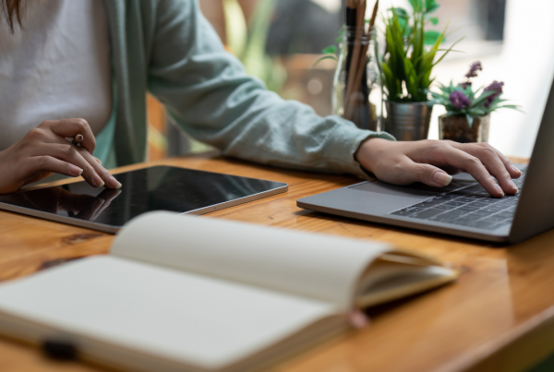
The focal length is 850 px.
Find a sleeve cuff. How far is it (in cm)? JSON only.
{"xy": [351, 147], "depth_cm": 117.6}
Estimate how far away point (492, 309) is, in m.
0.760
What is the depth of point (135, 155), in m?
1.551
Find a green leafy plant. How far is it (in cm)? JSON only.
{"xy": [472, 97], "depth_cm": 124.5}
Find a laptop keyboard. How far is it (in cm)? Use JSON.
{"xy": [467, 208], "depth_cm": 97.2}
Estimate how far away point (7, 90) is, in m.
1.297
